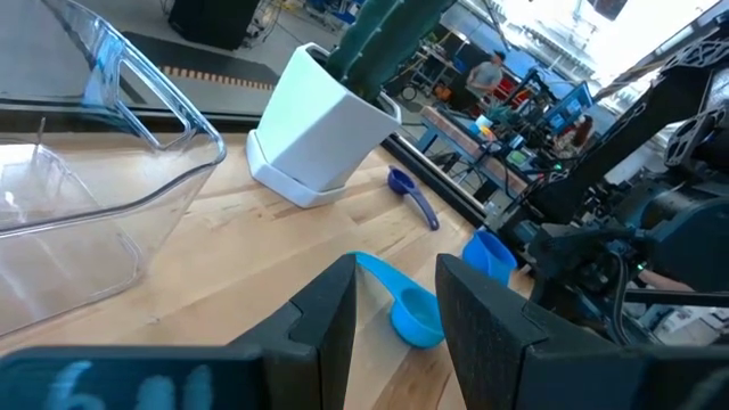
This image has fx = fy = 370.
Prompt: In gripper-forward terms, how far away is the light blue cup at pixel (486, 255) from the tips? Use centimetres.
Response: 37 cm

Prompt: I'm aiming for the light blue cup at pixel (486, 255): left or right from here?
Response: right

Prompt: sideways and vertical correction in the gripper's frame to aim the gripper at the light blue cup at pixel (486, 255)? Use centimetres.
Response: 16 cm right, 18 cm down

